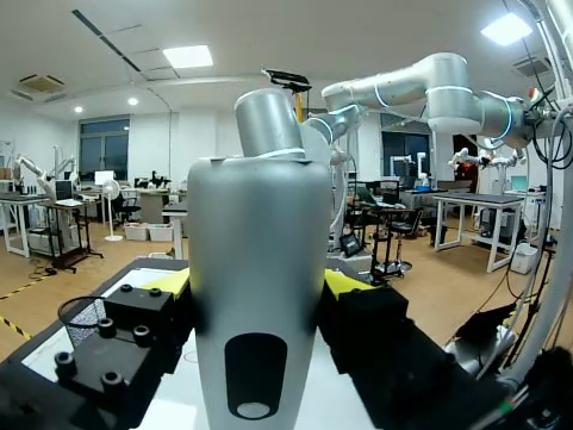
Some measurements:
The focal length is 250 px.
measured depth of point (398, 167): 5237 mm.
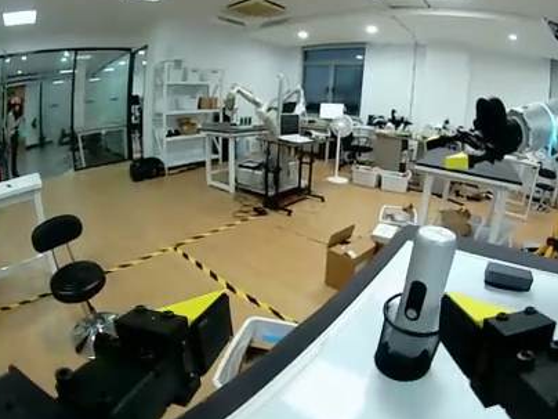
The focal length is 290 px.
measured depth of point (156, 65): 4429 mm.
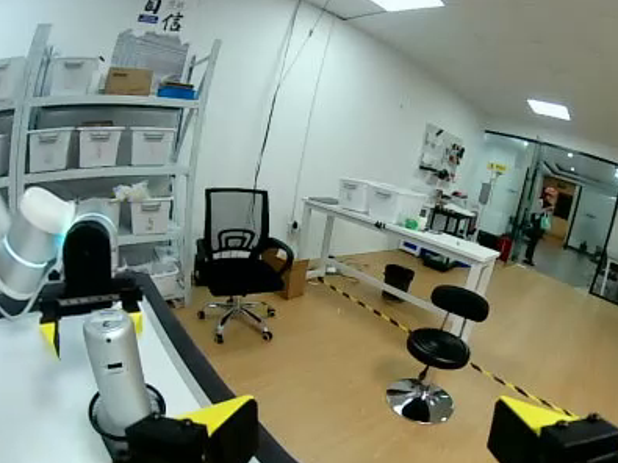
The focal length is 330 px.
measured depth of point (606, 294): 3856 mm.
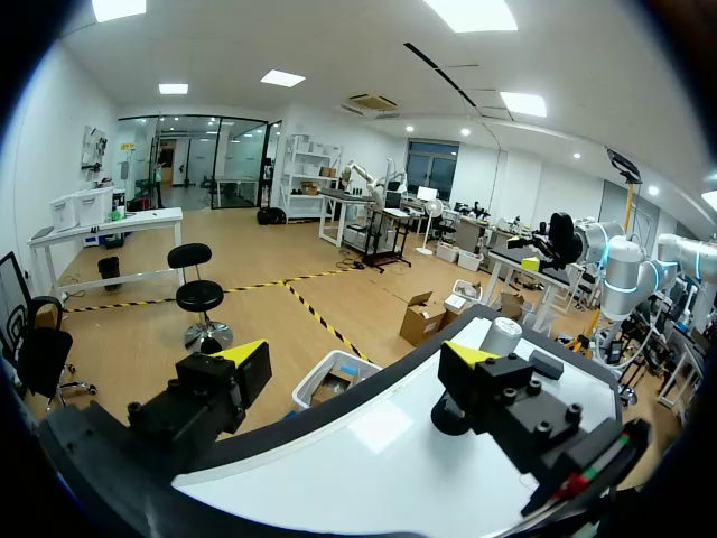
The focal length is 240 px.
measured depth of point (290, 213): 4815 mm.
